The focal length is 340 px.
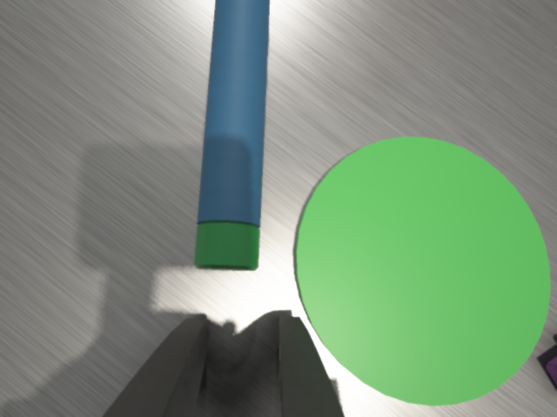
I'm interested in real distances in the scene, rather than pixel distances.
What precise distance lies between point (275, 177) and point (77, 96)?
0.071 metres

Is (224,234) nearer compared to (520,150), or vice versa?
(224,234)

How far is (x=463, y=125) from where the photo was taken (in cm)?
12.7

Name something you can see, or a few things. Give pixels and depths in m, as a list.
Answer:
- coaster (423,271): 0.110 m
- marker (233,139): 0.097 m

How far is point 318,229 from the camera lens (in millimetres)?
109

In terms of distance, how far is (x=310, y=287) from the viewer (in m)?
0.105

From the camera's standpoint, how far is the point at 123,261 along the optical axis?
0.105 meters

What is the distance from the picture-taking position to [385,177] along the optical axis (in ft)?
0.379

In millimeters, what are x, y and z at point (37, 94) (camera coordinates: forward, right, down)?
(113, -79, -38)

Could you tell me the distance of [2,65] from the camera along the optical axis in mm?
114

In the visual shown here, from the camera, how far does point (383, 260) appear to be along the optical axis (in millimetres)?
110

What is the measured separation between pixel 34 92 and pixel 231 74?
0.068m

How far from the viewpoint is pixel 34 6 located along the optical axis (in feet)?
0.391

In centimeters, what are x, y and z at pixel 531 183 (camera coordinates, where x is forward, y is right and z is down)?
(12.6, 9.2, -0.9)

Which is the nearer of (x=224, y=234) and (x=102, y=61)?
(x=224, y=234)

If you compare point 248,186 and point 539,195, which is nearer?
point 248,186

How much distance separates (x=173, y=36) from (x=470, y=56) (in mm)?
113

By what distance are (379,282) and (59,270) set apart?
0.320 ft
